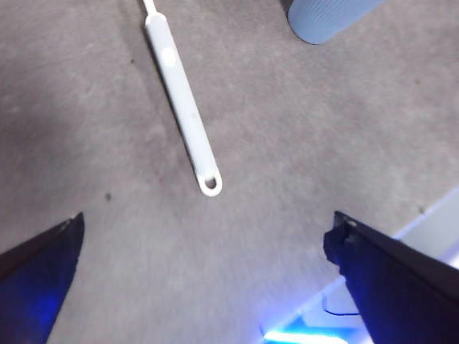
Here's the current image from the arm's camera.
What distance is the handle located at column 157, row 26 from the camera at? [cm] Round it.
Around 32 cm.
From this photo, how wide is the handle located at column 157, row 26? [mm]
Something like 18 mm.
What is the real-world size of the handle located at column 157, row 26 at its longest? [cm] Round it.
Estimated 17 cm.
